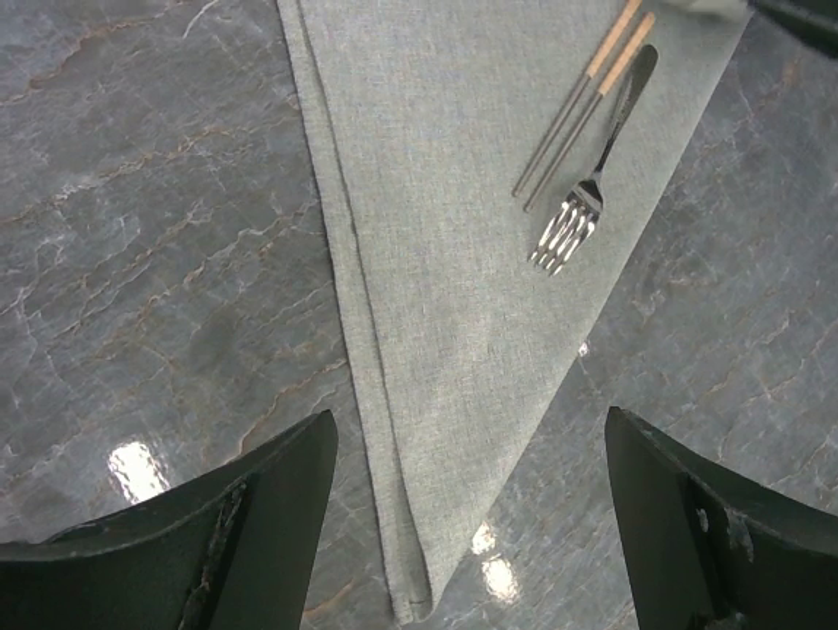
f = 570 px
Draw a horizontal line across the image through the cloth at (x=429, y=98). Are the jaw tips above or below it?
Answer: Below
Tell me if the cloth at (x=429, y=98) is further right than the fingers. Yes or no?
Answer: No
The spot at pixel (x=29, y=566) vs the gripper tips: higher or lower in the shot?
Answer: Lower
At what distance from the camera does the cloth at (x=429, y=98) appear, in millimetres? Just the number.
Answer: 340
